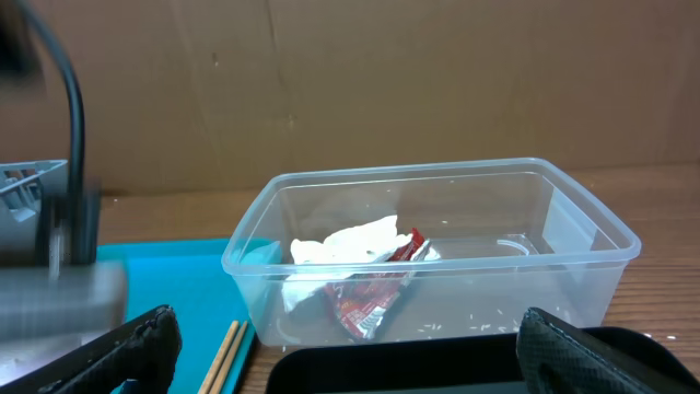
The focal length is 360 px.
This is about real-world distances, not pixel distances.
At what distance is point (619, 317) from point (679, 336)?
1.54 inches

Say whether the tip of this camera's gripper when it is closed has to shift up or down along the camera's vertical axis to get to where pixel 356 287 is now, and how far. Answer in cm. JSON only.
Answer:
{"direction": "down", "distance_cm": 3.7}

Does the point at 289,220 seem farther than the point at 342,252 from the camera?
Yes

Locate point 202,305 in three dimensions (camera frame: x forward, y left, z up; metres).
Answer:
(0.382, 0.156, -0.119)

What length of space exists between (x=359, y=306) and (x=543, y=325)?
8.68 inches

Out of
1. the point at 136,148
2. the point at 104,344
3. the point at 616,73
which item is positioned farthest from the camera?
the point at 136,148

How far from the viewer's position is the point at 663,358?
0.764 ft

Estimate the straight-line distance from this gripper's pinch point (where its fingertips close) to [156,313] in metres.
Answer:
0.047

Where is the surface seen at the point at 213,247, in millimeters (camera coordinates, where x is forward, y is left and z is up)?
(469, 176, -69)

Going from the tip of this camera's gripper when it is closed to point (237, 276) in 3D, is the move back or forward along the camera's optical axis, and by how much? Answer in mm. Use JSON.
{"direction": "forward", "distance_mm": 185}

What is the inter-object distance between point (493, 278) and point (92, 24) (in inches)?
26.54

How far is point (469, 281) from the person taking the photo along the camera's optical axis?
0.270 meters

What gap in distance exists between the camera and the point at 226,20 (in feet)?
1.748

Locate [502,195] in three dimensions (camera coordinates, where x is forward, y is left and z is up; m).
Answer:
(0.413, -0.182, 0.000)

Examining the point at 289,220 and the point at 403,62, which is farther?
the point at 403,62

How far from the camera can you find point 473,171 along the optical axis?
403 mm

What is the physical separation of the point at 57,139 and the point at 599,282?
2.784 ft

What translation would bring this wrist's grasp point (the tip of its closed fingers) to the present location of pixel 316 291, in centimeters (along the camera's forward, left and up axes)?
(19.0, 2.4, -4.2)

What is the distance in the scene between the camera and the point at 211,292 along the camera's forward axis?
401 millimetres

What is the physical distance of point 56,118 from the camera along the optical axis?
63.7 centimetres

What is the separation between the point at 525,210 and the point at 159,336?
0.419 meters

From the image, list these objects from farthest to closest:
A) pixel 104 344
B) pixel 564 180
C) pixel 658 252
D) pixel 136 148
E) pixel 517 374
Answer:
pixel 136 148, pixel 658 252, pixel 564 180, pixel 517 374, pixel 104 344

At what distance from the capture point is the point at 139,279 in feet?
1.438

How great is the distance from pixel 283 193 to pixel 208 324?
161 millimetres

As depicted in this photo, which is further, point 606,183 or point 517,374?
point 606,183

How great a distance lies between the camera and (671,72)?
51.1 cm

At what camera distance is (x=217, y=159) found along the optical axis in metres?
0.646
